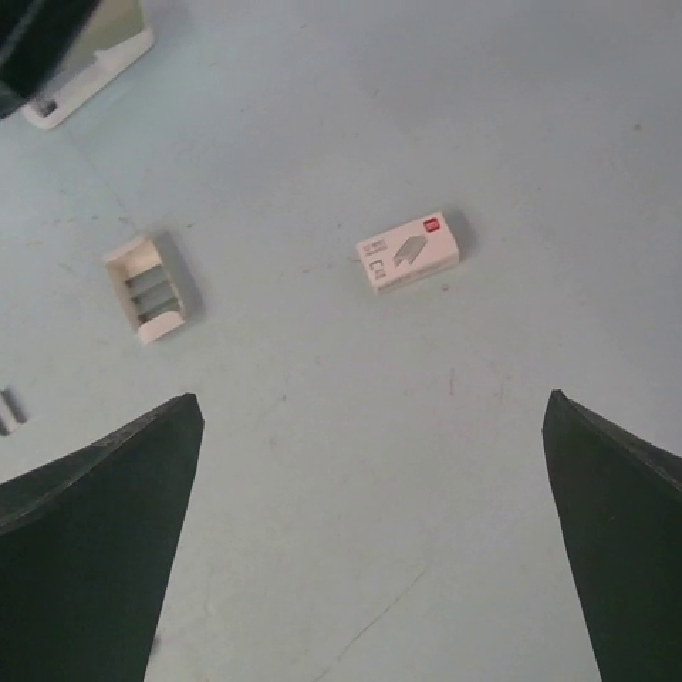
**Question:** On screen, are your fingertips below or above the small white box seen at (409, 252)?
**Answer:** Below.

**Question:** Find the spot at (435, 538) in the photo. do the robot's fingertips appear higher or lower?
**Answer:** Higher.

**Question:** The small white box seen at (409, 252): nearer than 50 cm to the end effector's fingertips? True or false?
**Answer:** True.

